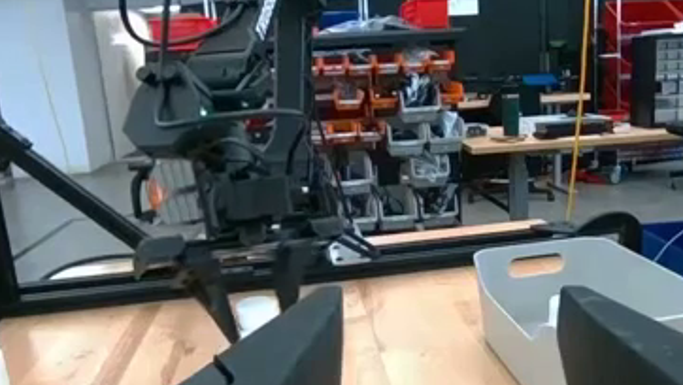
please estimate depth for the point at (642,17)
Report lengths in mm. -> 3468 mm
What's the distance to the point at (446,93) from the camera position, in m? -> 3.070 m
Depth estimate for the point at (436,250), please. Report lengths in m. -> 0.846 m
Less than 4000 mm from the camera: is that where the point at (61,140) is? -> no
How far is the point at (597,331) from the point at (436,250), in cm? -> 77.1 cm
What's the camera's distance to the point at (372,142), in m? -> 3.040 m
